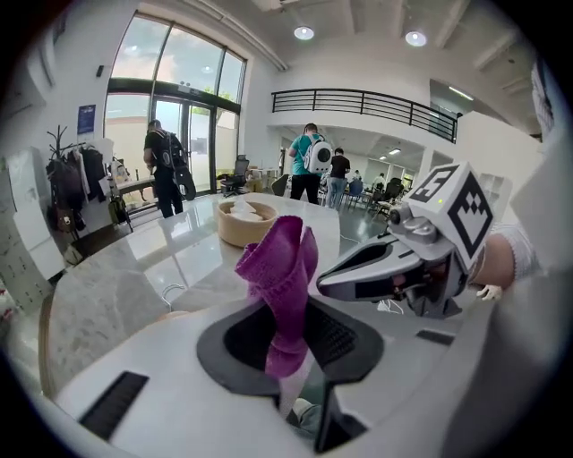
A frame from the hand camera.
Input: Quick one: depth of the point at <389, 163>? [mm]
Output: 5096 mm.
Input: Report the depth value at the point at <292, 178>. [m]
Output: 2.064 m.
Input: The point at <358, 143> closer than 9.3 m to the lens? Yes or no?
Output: Yes.
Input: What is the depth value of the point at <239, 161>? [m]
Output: 3.343 m.
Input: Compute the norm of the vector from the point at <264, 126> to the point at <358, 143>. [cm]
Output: 389.0 cm.
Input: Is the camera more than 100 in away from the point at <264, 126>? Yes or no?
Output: Yes.
